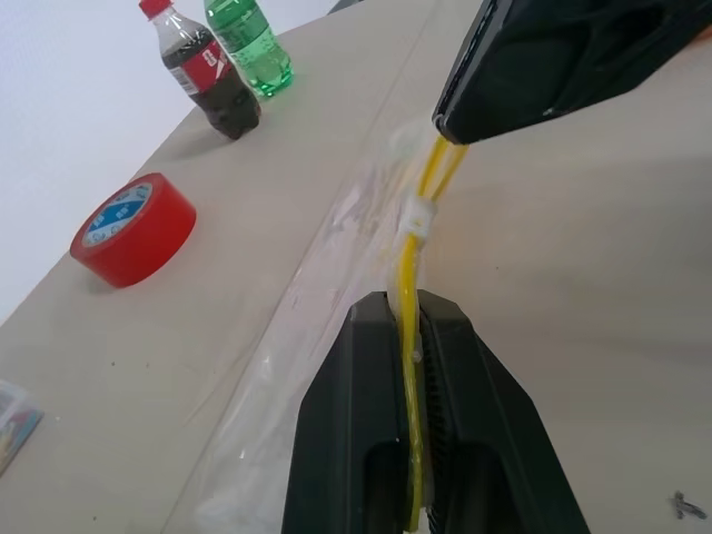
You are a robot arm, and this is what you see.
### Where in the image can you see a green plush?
Green plush not found.

